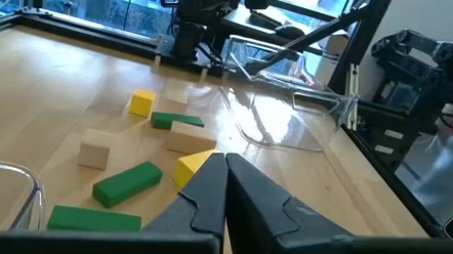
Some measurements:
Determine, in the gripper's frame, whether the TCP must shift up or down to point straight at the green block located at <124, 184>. down
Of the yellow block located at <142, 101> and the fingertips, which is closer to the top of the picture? the yellow block located at <142, 101>
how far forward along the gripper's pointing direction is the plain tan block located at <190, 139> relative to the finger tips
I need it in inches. 11.9 in
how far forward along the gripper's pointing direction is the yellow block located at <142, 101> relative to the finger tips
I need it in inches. 14.8 in
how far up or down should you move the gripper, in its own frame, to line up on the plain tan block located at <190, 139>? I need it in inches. down 5.1 in
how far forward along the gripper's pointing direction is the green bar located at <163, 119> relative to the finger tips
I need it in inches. 13.8 in
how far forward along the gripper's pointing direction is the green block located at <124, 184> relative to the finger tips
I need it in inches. 8.1 in
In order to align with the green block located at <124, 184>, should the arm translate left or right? left
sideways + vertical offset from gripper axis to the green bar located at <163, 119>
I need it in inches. left 2.2 in and down 4.8 in
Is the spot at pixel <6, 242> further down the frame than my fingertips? yes
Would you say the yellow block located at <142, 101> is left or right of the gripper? left
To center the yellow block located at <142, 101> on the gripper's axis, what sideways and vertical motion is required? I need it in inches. left 3.5 in and down 4.0 in
